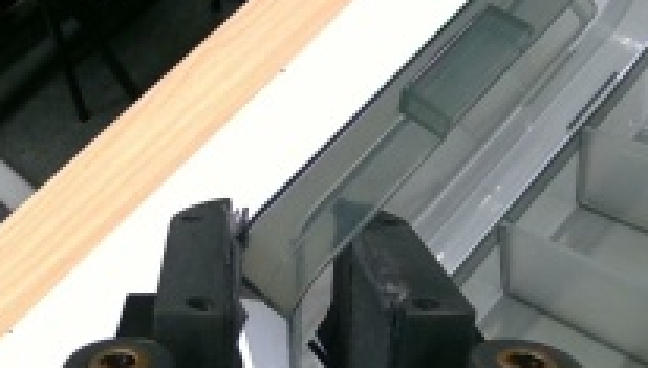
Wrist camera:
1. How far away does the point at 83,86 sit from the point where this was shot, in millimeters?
Roughly 1624 mm from the viewpoint.
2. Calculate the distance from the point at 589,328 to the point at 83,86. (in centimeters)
About 156.4 cm.
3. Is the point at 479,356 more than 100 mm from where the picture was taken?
No.
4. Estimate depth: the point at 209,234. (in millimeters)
99 mm, roughly.
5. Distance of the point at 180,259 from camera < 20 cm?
Yes.
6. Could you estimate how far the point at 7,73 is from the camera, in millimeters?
Somewhere near 1749 mm.
